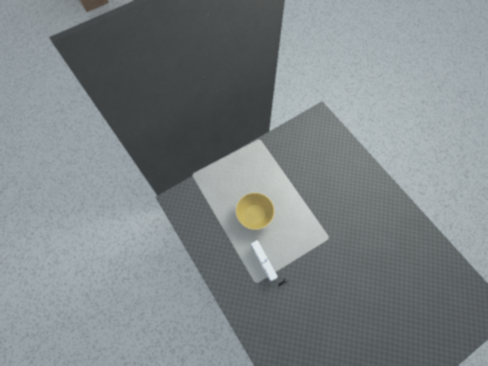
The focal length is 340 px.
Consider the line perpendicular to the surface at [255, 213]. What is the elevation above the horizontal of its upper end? 90°
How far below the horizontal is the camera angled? 67°
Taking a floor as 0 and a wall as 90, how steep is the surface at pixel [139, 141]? 90°
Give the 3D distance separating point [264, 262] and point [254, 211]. 16.9 cm
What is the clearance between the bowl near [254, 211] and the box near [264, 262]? 3.2 cm
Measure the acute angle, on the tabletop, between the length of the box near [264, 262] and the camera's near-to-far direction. 27°
